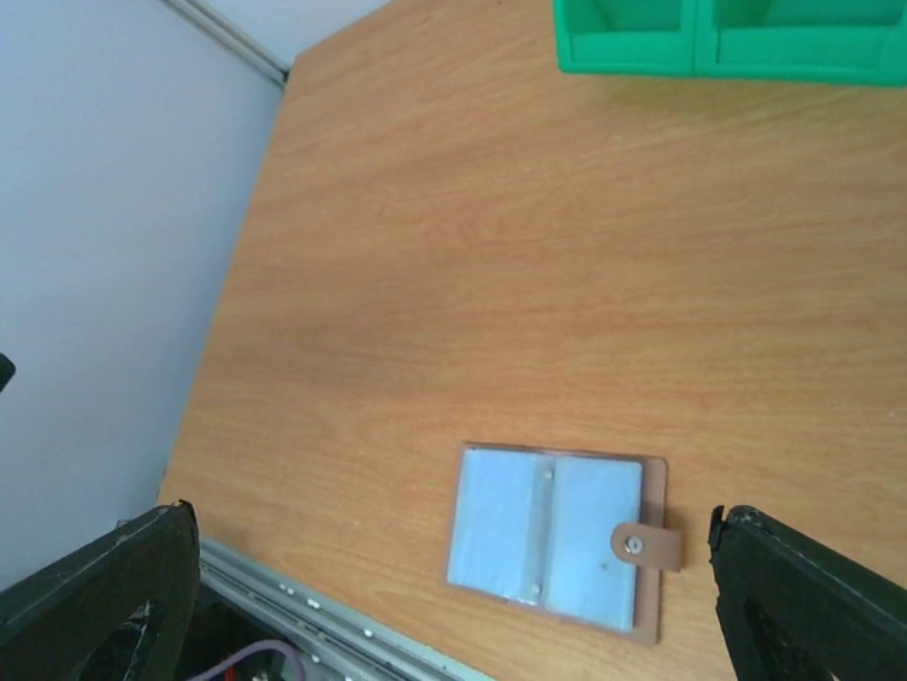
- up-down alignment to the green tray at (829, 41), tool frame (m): up 0.086
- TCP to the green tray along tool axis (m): 0.278
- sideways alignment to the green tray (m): right 0.208
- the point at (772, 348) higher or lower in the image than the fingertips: higher
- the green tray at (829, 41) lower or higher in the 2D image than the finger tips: higher
